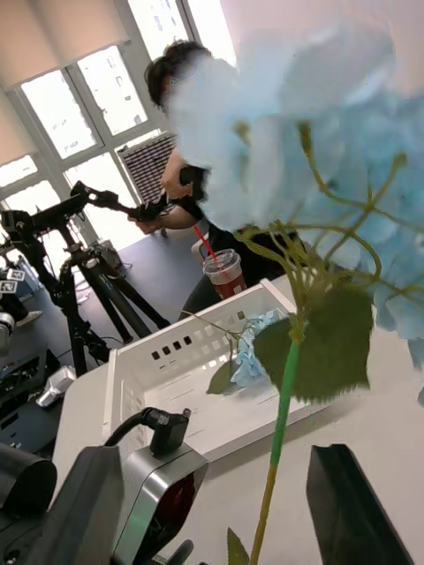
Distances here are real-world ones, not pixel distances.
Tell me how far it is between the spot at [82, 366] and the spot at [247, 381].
0.72 m

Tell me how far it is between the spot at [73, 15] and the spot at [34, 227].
4.01 m

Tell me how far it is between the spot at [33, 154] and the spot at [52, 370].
2.94 m

